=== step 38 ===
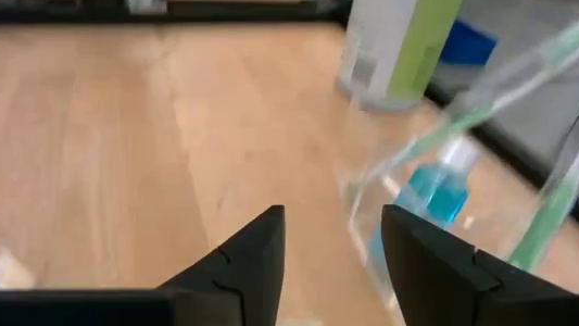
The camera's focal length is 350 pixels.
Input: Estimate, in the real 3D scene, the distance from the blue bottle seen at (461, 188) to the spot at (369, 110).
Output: 20.1cm
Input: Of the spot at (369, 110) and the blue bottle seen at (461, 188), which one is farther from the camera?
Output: the spot at (369, 110)
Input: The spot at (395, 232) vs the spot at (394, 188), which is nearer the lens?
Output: the spot at (395, 232)
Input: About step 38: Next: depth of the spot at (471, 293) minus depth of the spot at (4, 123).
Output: -24.5cm
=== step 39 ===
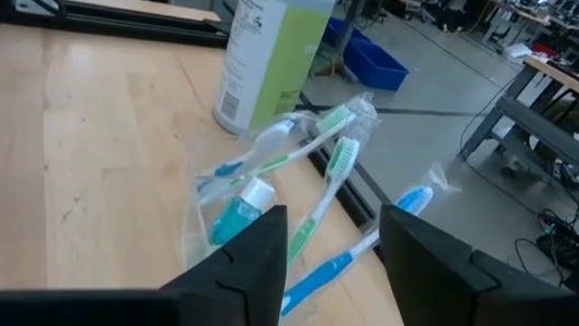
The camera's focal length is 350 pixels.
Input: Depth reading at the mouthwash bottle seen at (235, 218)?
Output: 28.5cm
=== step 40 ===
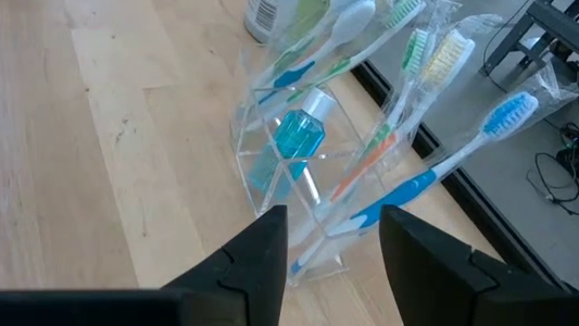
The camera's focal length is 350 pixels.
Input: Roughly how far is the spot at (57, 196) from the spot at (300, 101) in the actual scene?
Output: 18.9cm
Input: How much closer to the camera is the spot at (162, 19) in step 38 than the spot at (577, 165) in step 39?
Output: 146.2cm
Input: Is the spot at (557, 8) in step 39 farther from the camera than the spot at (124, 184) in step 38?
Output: yes
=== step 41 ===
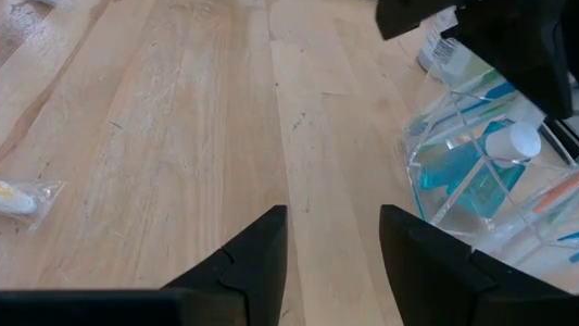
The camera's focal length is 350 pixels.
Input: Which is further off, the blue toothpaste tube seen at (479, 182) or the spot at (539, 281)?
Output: the blue toothpaste tube seen at (479, 182)
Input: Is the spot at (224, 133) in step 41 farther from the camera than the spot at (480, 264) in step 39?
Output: yes
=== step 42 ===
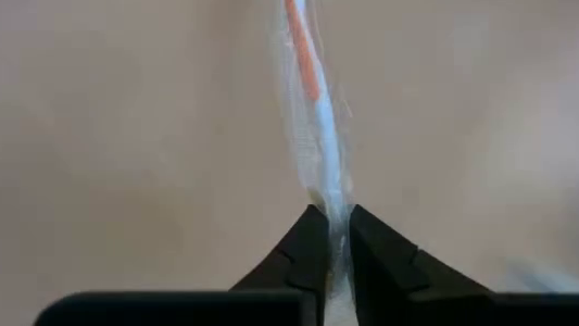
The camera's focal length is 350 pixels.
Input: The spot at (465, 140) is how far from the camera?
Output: 25.3cm
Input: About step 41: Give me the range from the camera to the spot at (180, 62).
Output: 35.1cm
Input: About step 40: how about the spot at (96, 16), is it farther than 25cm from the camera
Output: yes
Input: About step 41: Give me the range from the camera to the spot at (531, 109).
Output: 19.6cm
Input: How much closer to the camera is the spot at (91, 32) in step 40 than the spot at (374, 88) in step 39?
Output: 270.3cm
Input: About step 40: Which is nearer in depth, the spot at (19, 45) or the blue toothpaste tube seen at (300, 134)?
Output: the blue toothpaste tube seen at (300, 134)
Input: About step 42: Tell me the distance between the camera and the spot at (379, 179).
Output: 21.1cm
